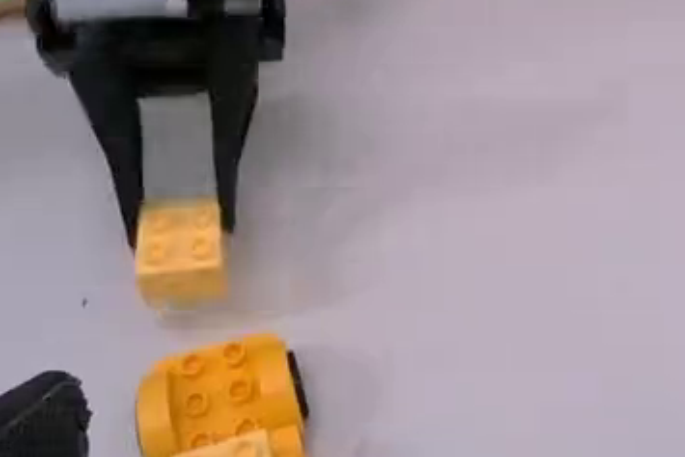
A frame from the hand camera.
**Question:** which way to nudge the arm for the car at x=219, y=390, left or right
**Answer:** left

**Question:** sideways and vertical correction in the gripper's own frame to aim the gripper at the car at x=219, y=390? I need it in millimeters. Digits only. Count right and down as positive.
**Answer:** (-86, 137)

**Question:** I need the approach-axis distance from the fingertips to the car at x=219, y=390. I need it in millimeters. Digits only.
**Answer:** 142

